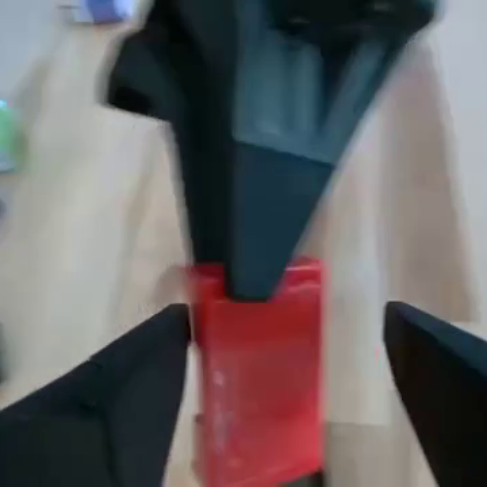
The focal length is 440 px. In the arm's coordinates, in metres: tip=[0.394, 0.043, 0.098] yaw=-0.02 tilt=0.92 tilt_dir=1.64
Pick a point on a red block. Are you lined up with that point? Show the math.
Red block: pixel (259, 337)
Where the gripper would land if it went straight down: (297, 317)
Gap right in the image ~ -0.009 m
Gap up in the image ~ -0.005 m
Image right, in the arm's axes = (cos(yaw), sin(yaw)) = (cos(-0.02), sin(-0.02)) = (1.000, -0.020)
Image up, in the arm's axes = (-sin(yaw), cos(yaw)) = (0.020, 1.000)
Move = gap right * image right + gap up * image up = -0.009 * (1.000, -0.020) + (-0.005) * (0.020, 1.000) = (-0.009, -0.005) m
Goal = tip + move = (0.394, 0.043) + (-0.009, -0.005) = (0.385, 0.038) m
Length of the move = sqrt((-0.009)**2 + (-0.005)**2) = 0.010 m
Lined up (within 0.02 m)? 0.010 < 0.02, so yes
